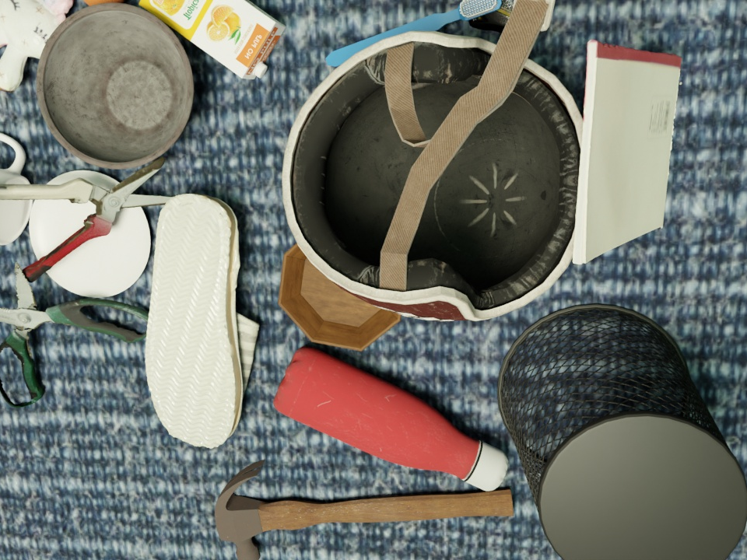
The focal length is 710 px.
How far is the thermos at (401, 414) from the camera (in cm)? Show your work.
Opposite edges: (284, 373), (506, 475)
Physical size across the view ~ 24.4 cm
Size in pixels = sqrt((506 - 284)**2 + (475 - 373)**2) = 244 px
Distance = focal length * physical size / size in pixels = 710 * 24.4 / 244 = 71.0 cm
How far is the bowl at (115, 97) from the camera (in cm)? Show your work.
Opposite edges: (115, 4), (115, 169)
Physical size across the view ~ 15.6 cm
Size in pixels = 169 - 4 = 165 px
Distance = focal length * physical size / size in pixels = 710 * 15.6 / 165 = 67.1 cm
